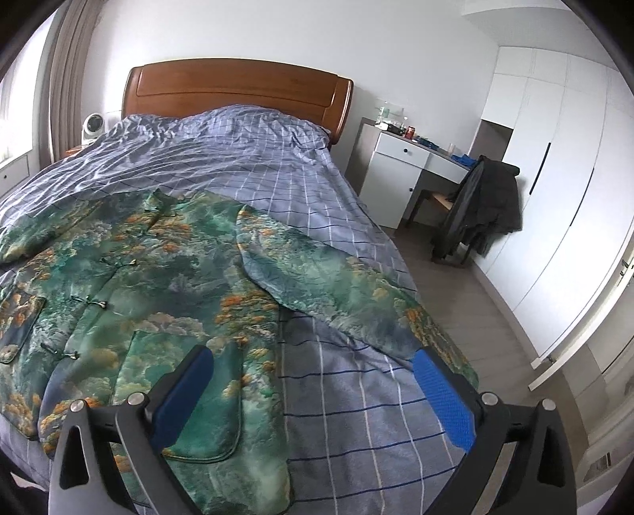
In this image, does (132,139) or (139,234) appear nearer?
(139,234)

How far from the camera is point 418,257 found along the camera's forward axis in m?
1.775

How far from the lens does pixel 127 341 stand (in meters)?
0.203

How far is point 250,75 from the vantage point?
4.470ft

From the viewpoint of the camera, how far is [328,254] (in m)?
0.438

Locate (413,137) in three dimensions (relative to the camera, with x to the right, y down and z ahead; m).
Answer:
(0.804, -1.008, 1.758)

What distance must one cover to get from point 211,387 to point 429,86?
247.3 centimetres

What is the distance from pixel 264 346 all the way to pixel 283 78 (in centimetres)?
184.1

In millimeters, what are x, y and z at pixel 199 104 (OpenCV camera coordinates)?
(-844, -1130, 1379)

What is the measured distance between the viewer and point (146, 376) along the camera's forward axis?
17.8cm

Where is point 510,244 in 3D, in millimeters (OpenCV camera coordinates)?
(1547, -135, 1502)

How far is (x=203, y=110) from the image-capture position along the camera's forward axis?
1.405 meters

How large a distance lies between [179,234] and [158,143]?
106.2 cm

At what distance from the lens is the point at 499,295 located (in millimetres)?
1548

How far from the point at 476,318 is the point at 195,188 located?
5.643ft

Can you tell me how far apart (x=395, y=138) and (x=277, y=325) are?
5.201 ft

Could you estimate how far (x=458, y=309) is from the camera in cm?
138.3

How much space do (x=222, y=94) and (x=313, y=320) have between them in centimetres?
177.9

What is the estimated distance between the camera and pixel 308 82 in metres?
1.472

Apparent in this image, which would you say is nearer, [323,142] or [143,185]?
[143,185]

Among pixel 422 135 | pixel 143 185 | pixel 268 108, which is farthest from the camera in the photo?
pixel 422 135

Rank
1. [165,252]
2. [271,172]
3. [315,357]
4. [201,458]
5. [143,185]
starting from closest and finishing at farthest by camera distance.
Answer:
[201,458], [315,357], [165,252], [143,185], [271,172]
